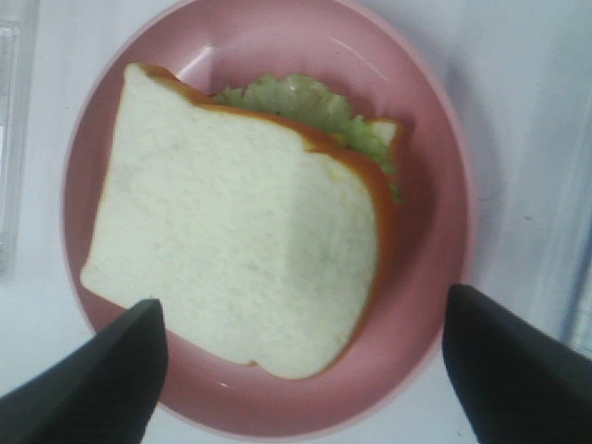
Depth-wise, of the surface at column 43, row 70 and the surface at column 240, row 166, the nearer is the surface at column 240, row 166.
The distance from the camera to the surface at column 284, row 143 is 17 centimetres.
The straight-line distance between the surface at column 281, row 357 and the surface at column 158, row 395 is 7 centimetres.
